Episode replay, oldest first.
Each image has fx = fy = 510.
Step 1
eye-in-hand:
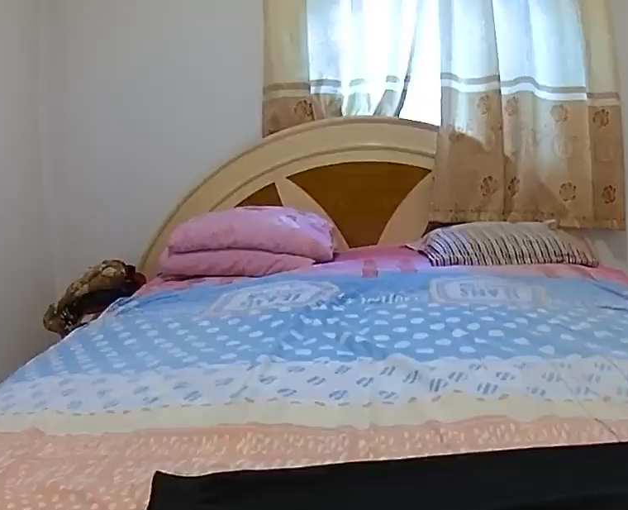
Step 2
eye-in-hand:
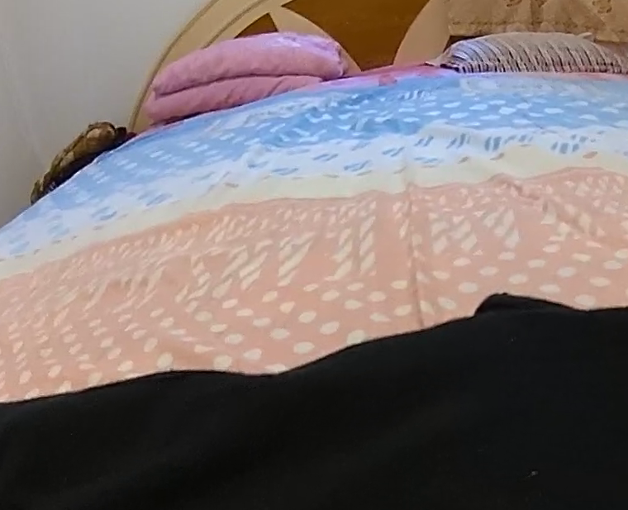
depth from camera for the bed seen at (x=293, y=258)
Around 0.32 m.
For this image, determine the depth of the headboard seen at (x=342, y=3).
Around 1.66 m.
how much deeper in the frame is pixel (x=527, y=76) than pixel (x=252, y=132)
Around 0.31 m.
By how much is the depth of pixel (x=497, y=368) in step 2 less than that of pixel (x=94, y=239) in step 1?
2.05 m.
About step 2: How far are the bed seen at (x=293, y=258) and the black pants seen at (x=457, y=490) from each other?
Around 0.22 m.
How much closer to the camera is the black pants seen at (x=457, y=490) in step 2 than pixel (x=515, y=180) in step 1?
1.77 m.
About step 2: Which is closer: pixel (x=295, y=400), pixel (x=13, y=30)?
Pixel (x=295, y=400).
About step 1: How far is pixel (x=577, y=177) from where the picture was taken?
Around 1.89 m.
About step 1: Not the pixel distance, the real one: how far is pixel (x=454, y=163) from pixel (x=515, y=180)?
Around 0.25 m.
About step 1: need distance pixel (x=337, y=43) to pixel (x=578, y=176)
Around 1.11 m.
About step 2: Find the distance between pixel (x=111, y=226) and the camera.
Around 0.51 m.
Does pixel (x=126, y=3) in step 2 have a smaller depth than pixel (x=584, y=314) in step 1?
No.
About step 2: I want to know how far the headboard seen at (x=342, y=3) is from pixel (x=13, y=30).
Around 1.41 m.
